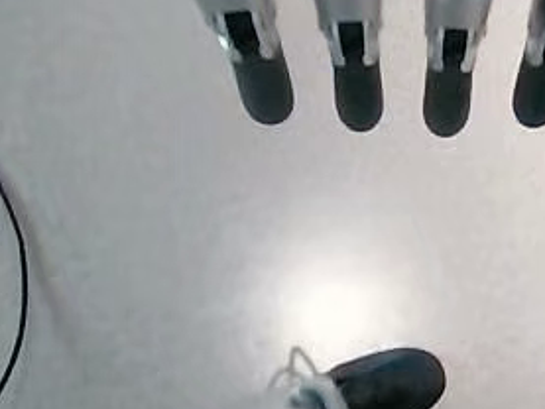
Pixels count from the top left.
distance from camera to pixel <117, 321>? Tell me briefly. The estimated depth of pixel <117, 321> from the camera is 604 millimetres.
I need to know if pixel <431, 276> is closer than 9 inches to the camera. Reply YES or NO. NO
